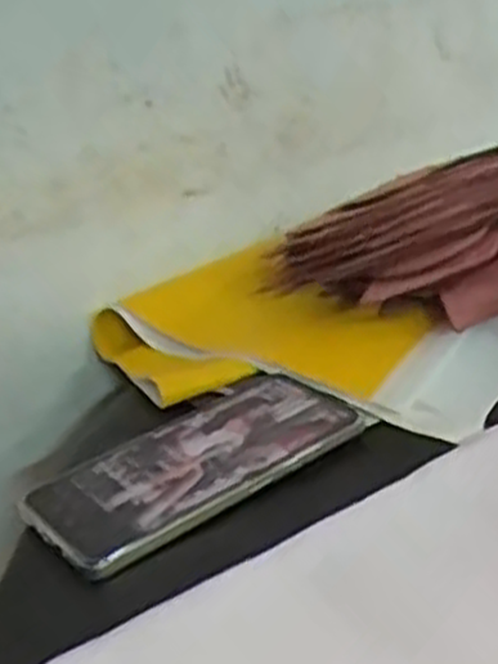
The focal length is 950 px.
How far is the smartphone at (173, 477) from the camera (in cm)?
48.4
